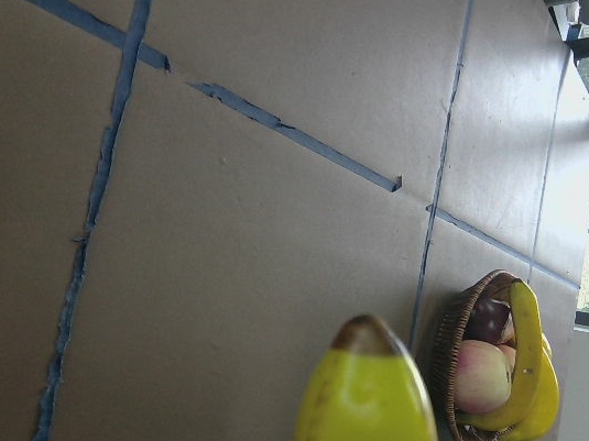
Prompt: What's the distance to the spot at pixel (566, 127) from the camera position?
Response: 0.981 meters.

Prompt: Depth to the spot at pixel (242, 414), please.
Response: It's 0.372 meters away.

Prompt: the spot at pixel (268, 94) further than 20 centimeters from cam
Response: Yes

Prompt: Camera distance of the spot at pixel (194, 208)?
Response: It's 0.328 meters away.

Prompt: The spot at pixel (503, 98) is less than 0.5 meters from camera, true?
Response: No

